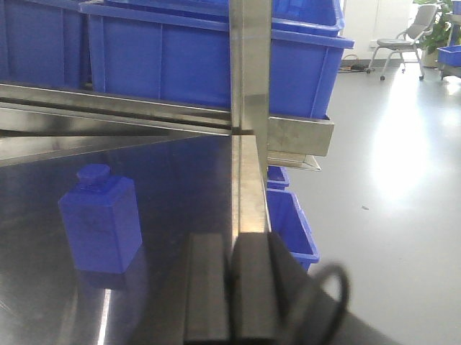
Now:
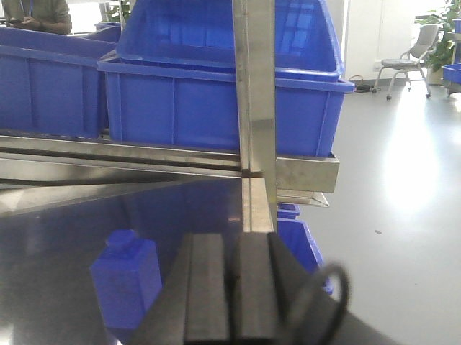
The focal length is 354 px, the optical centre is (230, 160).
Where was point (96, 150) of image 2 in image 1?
[77, 101]
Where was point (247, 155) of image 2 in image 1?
[238, 111]
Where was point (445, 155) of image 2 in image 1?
[435, 136]
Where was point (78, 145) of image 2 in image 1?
[58, 94]
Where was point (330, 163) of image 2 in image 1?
[324, 125]
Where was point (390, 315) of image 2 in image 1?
[373, 287]
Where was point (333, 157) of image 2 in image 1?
[327, 119]
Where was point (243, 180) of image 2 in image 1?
[233, 137]
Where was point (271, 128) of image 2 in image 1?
[265, 81]
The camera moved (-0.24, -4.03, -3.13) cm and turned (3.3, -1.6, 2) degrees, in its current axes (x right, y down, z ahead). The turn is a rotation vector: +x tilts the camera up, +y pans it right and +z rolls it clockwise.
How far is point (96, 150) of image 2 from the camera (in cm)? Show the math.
In image 1: (77, 101)
Lens distortion: small
Without the rotation = (77, 101) rotated by (-3.3, 1.6, -2) degrees = (88, 127)
Shift in y = 127 − 150 = -23 px
Pixels from centre = 127 − 160 = -33 px
Depth = (focal length × move down − pixels from centre × move ahead) / shift = (354 × (-4.03) − (-33) × (-3.13)) / (-23) = (-1426.62 − 103.29) / (-23) = -1529.91 / (-23) = 66.5 cm
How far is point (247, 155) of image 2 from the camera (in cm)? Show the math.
In image 1: (238, 111)
Lens distortion: small
Without the rotation = (238, 111) rotated by (-3.3, 1.6, -2) degrees = (246, 131)
Shift in y = 131 − 155 = -24 px
Pixels from centre = 131 − 160 = -29 px
Depth = (focal length × move down − pixels from centre × move ahead) / shift = (354 × (-4.03) − (-29) × (-3.13)) / (-24) = (-1426.62 − 90.77) / (-24) = -1517.39 / (-24) = 63.2 cm
